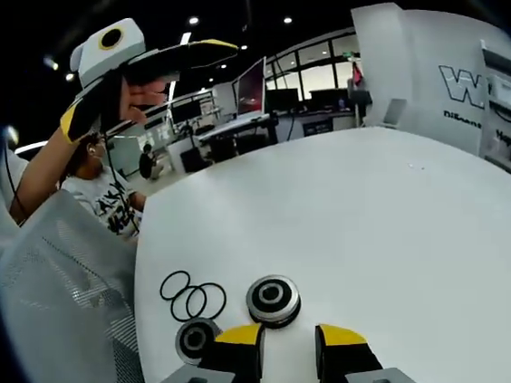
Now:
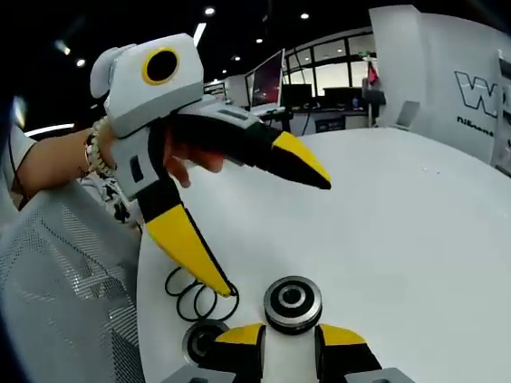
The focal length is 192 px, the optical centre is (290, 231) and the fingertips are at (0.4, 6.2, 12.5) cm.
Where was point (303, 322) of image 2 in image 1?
[282, 316]
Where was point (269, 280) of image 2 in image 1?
[252, 279]
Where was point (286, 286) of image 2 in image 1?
[266, 284]
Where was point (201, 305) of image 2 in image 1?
[192, 306]
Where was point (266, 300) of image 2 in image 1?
[248, 297]
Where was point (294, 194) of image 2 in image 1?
[279, 196]
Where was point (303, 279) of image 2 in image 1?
[283, 277]
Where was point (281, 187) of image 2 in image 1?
[266, 190]
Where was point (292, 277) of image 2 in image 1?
[272, 276]
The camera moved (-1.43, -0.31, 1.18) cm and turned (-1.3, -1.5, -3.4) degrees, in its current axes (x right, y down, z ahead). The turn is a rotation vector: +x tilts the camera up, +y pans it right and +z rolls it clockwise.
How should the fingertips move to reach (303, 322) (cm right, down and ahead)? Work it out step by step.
Match in image 1: (282, 316)
Lens distortion: too large to triangulate
Depth by eye ≈ 11.7 cm
Right of the camera ≈ 0.9 cm
Down from the camera ≈ 6.0 cm
Offset = (right, down, depth) − fingertips = (0.9, 6.0, 11.7) − (0.4, 6.2, 12.5) = (0.5, -0.2, -0.8) cm
Would the fingertips close on that exact spot? yes
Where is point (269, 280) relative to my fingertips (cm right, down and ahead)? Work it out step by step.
Match in image 1: (252, 279)
Lens distortion: small
Corrected for the turn = (252, 279) rotated by (1.3, 1.5, 3.4) degrees = (255, 272)
Disparity in x = 255 − 269 = -14 px
Pixels from centre = 255 − 290 = -35 px
Depth = (focal length × move right − pixels from centre × move ahead) ÷ disparity = (192 × (-1.43) − (-35) × 1.18) ÷ (-14) = (-274.56 − (-41.3)) ÷ (-14) = -233.26 ÷ (-14) = 16.7 cm
Right of the camera ≈ -1.9 cm
Down from the camera ≈ 4.4 cm
Offset = (right, down, depth) − fingertips = (-1.9, 4.4, 16.7) − (0.4, 6.2, 12.5) = (-2.3, -1.8, 4.2) cm
Would the fingertips close on that exact spot? no
